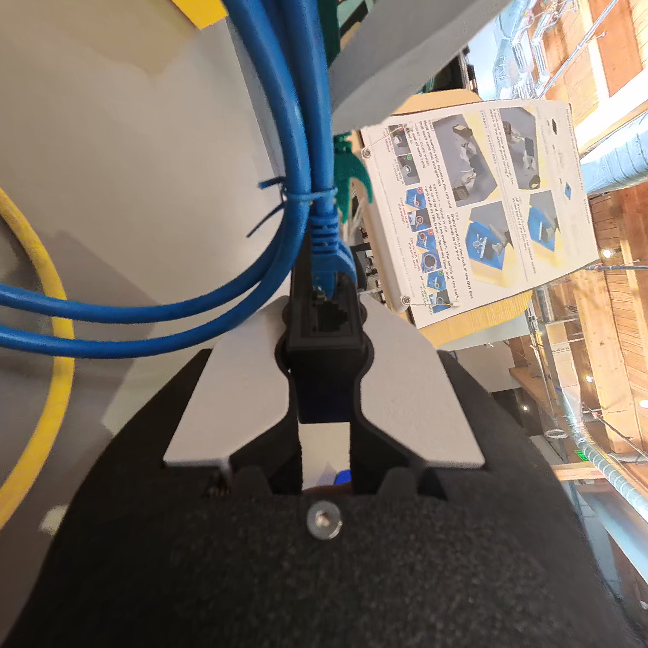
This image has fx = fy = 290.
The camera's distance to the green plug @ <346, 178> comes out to 90 millimeters.
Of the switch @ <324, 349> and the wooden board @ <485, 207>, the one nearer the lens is the switch.
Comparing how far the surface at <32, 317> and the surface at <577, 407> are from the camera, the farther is the surface at <577, 407>.
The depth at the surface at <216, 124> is 298 millimeters.
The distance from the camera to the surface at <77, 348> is 92 millimeters.
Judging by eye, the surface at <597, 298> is 4312 millimeters from the camera.
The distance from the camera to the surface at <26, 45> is 140 millimeters.
